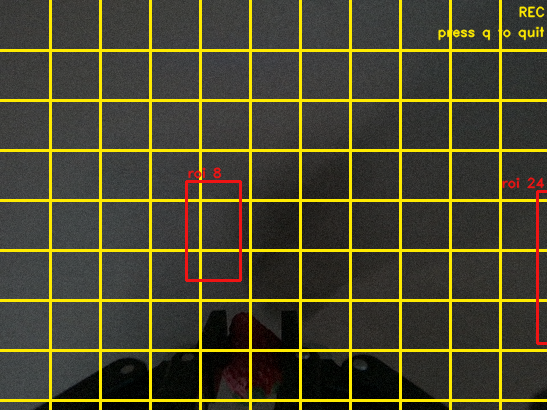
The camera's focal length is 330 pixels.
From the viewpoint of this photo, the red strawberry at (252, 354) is 14 cm away.
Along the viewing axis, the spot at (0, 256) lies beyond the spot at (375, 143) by 3 cm.
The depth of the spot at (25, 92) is 15 cm.
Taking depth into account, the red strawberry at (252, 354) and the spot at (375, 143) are 11 cm apart.
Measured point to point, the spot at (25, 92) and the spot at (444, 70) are 18 cm apart.
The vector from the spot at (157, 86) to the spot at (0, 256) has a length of 13 cm.
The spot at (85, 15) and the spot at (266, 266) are 14 cm apart.
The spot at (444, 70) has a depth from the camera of 14 cm.
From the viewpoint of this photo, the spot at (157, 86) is 15 cm away.
